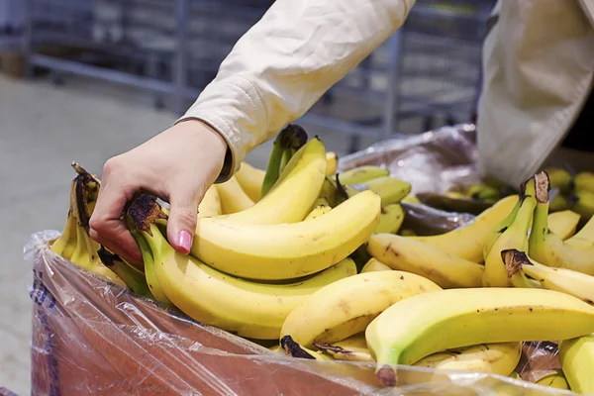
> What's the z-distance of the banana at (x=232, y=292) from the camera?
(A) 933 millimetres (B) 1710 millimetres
A
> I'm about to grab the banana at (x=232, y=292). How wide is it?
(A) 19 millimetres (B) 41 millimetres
B
